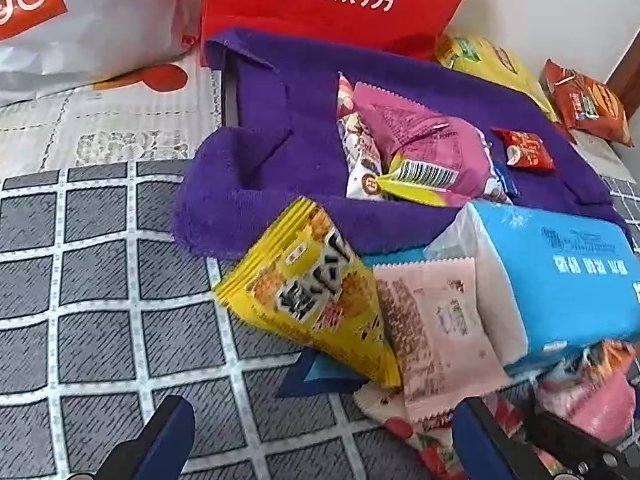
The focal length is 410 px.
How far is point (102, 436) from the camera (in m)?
0.15
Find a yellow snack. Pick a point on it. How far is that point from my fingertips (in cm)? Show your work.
Where the fingertips would meet: pixel (322, 401), depth ≈ 13.1 cm
Yellow snack: pixel (303, 287), depth ≈ 16.5 cm
Forward = object depth - fingertip depth = 16.5 - 13.1 = 3.4 cm
Right of the fingertips ≈ -0.8 cm
Down from the fingertips ≈ -3.8 cm
Distance = √(forward² + right² + down²) = √(3.4² + (-0.8)² + (-3.8)²) = 5.2 cm
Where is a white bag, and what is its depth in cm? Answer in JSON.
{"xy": [45, 12], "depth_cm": 18.1}
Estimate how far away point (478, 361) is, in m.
0.18
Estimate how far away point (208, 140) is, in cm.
19.8
